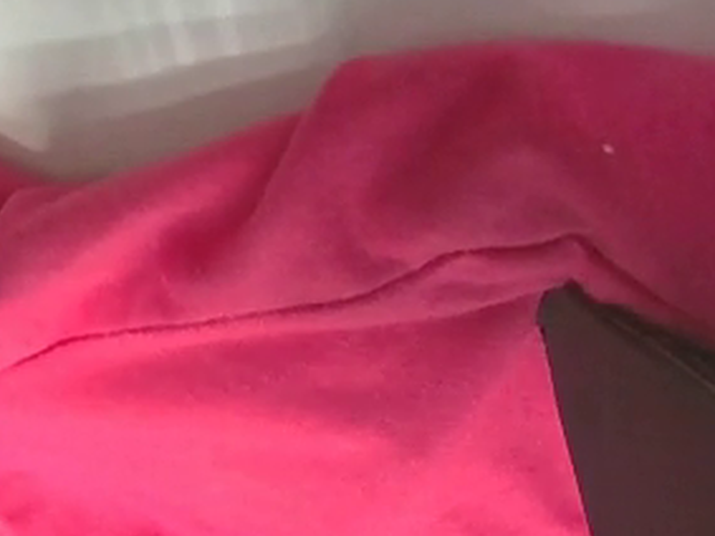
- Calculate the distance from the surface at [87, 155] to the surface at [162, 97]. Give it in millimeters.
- 21 mm
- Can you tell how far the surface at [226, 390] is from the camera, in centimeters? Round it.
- 16 cm
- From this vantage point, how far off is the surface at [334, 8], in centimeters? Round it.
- 13 cm
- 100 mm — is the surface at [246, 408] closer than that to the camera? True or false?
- false
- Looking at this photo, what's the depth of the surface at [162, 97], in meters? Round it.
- 0.15 m
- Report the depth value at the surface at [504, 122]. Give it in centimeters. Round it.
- 12 cm
